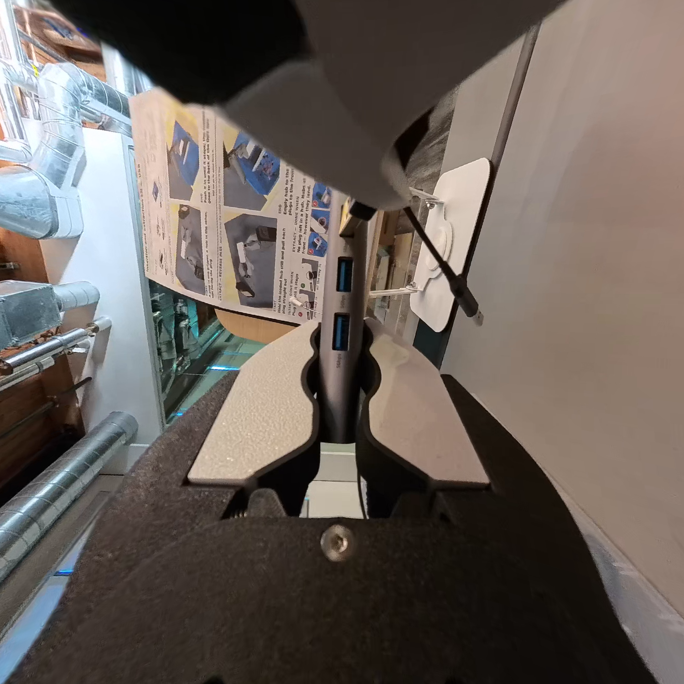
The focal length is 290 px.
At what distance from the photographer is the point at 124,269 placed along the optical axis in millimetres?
2477

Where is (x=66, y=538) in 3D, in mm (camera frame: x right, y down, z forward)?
(-2364, 1685, 2465)

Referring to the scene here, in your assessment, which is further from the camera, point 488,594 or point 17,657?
point 17,657

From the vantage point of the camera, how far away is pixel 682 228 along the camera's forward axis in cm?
15.6

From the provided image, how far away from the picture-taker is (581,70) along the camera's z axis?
9.00 inches

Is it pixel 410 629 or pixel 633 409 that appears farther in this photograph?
pixel 633 409

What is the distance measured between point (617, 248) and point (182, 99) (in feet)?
0.835

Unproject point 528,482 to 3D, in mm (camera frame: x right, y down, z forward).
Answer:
(41, 31, 63)

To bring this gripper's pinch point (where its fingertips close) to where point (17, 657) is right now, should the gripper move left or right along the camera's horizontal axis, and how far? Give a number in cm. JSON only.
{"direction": "left", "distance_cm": 211.5}

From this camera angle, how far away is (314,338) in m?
0.112

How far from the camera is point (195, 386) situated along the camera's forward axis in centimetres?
489.1

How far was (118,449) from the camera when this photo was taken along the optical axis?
9.144ft

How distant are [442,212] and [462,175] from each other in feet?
0.176

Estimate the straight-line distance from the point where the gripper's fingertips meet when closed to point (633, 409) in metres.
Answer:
0.183

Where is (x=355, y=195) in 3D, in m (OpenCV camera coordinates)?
(0.003, -0.030, 0.059)

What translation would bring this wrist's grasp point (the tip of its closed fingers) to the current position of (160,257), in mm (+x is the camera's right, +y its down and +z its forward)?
(-317, -139, 357)

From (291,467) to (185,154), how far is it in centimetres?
47.8

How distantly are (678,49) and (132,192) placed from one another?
3.028 metres

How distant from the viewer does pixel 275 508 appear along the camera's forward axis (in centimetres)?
5.7

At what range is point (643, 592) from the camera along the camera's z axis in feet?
0.515

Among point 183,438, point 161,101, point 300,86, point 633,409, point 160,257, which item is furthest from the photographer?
point 160,257

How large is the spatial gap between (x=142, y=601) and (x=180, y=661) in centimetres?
1.0

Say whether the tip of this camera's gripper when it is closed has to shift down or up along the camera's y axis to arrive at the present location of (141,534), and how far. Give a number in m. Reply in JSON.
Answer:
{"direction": "down", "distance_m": 0.044}

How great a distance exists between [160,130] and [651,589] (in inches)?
26.17

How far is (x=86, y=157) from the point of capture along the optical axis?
7.110 feet

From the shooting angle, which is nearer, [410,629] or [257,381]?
[410,629]

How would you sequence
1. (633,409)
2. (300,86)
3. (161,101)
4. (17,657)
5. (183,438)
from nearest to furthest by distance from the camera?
1. (300,86)
2. (183,438)
3. (633,409)
4. (161,101)
5. (17,657)
